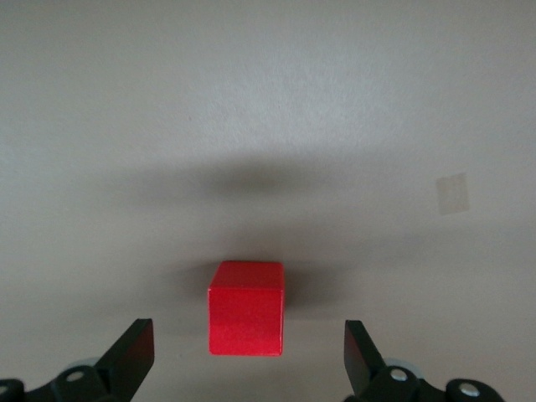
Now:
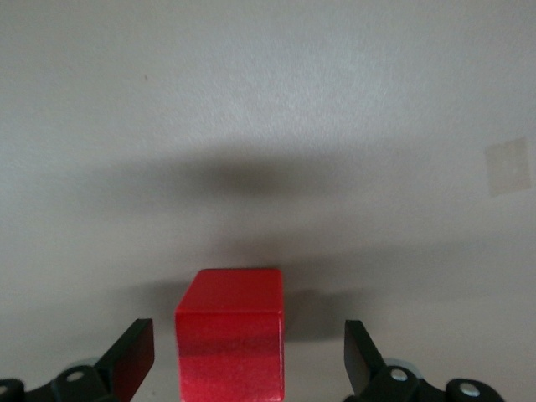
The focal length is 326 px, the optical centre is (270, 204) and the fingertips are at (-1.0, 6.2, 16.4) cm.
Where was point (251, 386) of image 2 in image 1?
[259, 343]
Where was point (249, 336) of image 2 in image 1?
[260, 307]
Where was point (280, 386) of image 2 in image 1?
[280, 344]
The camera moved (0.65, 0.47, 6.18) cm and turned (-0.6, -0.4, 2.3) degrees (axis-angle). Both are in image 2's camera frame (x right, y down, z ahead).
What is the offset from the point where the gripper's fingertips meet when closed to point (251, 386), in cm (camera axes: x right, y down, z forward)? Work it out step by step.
In image 1: (259, 343)
Lens distortion: small
Corrected for the turn = (259, 343) rotated by (0.6, 0.4, -2.3) degrees = (267, 339)
Shift in y = 339 − 386 = -47 px
Pixels from centre = 339 − 204 = 135 px
Depth = (focal length × move down − pixels from centre × move ahead) / shift = (326 × 0.47 − 135 × 6.18) / (-47) = (153.22 − 834.3) / (-47) = -681.08 / (-47) = 14.5 cm
Right of the camera = (x − centre x) × depth / focal length = (251 − 270) × 14.5 / 326 = -0.8 cm
Down from the camera = (y − centre y) × depth / focal length = (386 − 204) × 14.5 / 326 = 8.1 cm
Offset = (right, down, depth) − fingertips = (-0.8, 8.1, 14.5) − (-1.0, 6.2, 16.4) = (0.2, 1.9, -1.9) cm
Between the fingers? maybe
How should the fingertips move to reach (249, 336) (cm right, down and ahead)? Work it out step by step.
In image 1: (260, 307)
Lens distortion: small
Corrected for the turn = (260, 307) rotated by (0.6, 0.4, -2.3) degrees = (266, 304)
Shift in y = 304 − 336 = -32 px
Pixels from centre = 304 − 204 = 100 px
Depth = (focal length × move down − pixels from centre × move ahead) / shift = (326 × 0.47 − 100 × 6.18) / (-32) = (153.22 − 618) / (-32) = -464.78 / (-32) = 14.5 cm
Right of the camera = (x − centre x) × depth / focal length = (249 − 270) × 14.5 / 326 = -0.9 cm
Down from the camera = (y − centre y) × depth / focal length = (336 − 204) × 14.5 / 326 = 5.9 cm
Offset = (right, down, depth) − fingertips = (-0.9, 5.9, 14.5) − (-1.0, 6.2, 16.4) = (0.1, -0.3, -1.9) cm
Between the fingers? yes
